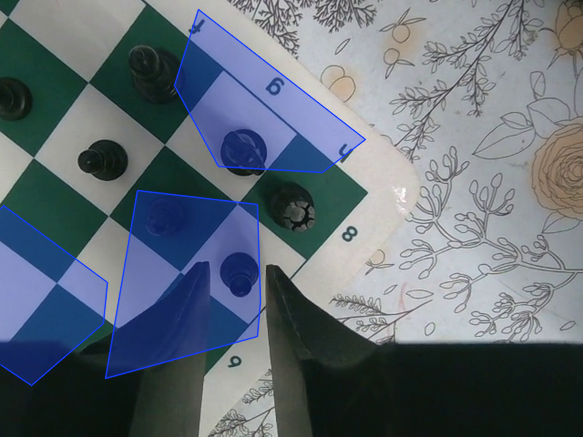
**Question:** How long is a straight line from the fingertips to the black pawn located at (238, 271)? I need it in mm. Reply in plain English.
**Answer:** Straight-line range from the fingertips to the black pawn located at (238, 271): 9 millimetres.

